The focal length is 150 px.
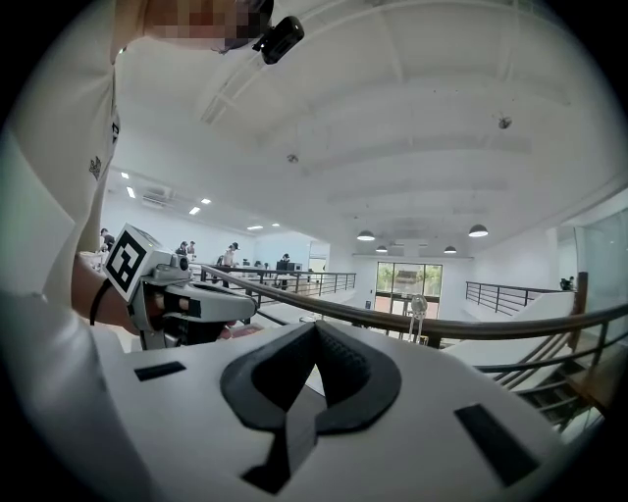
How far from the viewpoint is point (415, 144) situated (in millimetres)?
2365

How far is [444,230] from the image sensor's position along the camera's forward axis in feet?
17.525

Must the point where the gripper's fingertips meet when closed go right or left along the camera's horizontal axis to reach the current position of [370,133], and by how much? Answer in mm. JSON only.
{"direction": "right", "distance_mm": 1085}

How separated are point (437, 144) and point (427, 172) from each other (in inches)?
37.07

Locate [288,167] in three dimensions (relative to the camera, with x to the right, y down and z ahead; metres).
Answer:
(-0.680, -2.132, 3.507)

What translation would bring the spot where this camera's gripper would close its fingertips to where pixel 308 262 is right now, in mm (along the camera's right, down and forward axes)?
(-303, 533, 6677)

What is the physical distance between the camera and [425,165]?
2.786 m

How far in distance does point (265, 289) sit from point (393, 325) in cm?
96.3

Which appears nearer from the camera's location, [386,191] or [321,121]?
[321,121]

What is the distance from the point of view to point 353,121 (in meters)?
2.141

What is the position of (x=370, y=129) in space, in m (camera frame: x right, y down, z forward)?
(1.052, -2.292, 2.282)

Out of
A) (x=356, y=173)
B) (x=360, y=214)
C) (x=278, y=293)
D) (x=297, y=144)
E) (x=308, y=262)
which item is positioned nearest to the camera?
(x=278, y=293)

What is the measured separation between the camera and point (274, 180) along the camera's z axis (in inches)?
145.48

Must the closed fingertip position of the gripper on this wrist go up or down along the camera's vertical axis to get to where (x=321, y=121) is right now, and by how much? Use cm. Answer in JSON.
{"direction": "up", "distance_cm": 239.8}

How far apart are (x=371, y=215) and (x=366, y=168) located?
2.394 metres

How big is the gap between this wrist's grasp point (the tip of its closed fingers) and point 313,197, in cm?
491.9

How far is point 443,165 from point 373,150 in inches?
69.44

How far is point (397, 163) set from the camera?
2.987 m

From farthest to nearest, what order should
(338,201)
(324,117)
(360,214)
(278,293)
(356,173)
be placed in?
(360,214)
(338,201)
(356,173)
(324,117)
(278,293)

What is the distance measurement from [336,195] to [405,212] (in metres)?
2.670

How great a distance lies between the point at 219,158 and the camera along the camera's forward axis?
2.686 meters

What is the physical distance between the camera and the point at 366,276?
776.3 cm

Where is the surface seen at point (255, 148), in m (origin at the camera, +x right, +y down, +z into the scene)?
(-1.308, -2.220, 2.752)

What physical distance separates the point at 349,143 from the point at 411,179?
2100 mm

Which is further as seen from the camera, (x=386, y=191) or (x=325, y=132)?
(x=386, y=191)

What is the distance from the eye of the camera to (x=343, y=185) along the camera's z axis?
4.305 meters
